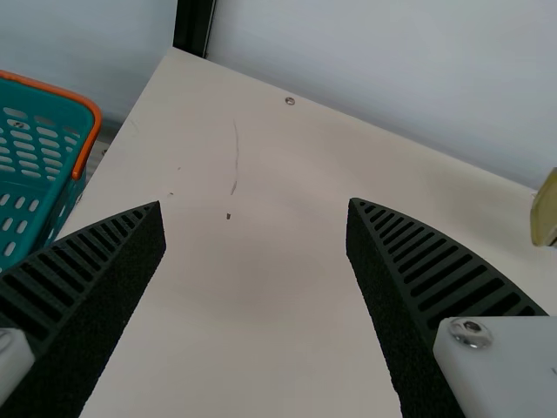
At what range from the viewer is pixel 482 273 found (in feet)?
0.271

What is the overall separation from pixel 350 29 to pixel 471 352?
1.498ft

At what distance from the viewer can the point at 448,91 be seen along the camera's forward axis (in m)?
0.501

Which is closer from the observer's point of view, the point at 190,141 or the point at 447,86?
the point at 190,141

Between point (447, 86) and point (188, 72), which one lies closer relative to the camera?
point (188, 72)

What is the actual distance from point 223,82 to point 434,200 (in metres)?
0.322

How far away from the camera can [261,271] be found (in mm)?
316

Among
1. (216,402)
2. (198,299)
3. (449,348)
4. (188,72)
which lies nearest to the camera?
(449,348)

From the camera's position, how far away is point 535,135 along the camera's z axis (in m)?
0.556

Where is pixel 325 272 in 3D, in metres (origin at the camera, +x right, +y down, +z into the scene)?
(0.046, 0.068, 0.340)

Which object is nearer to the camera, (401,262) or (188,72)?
(401,262)

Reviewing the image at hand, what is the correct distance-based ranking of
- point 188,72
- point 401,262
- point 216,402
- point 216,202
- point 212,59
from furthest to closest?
1. point 212,59
2. point 188,72
3. point 216,202
4. point 216,402
5. point 401,262

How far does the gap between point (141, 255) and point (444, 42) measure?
18.80 inches

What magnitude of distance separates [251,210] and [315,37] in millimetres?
261

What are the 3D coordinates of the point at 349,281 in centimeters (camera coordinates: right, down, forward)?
(7.2, 7.9, 34.4)

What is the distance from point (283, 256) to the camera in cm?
33.2

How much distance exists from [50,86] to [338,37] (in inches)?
14.14

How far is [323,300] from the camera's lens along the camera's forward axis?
0.323m

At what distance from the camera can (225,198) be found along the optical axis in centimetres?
34.3

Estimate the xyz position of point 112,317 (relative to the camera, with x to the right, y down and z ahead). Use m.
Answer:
(-0.048, 0.033, 0.097)

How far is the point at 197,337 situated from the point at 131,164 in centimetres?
17.3

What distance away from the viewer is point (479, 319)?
0.218 feet

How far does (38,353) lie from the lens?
0.067 metres
